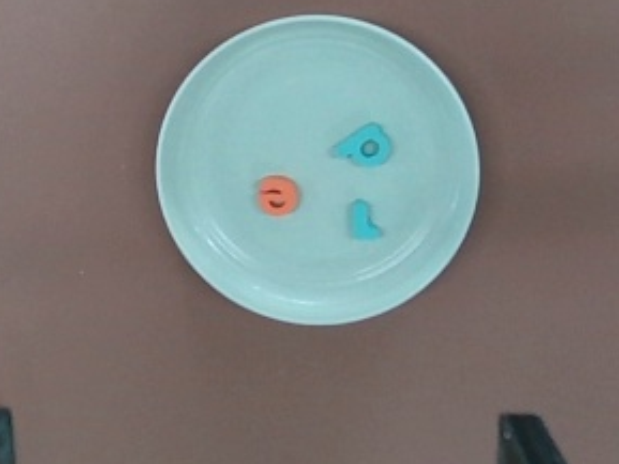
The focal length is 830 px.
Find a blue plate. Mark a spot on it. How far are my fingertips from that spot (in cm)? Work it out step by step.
Where the fingertips would meet: pixel (263, 432), depth ≈ 16.4 cm
Blue plate: pixel (328, 105), depth ≈ 52.3 cm
Ahead = object depth - fingertip depth = 52.3 - 16.4 = 35.9 cm
Right of the fingertips ≈ 1.7 cm
Down from the fingertips ≈ -7.6 cm
Total distance = √(ahead² + right² + down²) = √(35.9² + 1.7² + (-7.6)²) = 36.7 cm
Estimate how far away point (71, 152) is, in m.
0.545
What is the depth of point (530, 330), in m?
0.555
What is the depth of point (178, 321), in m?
0.570
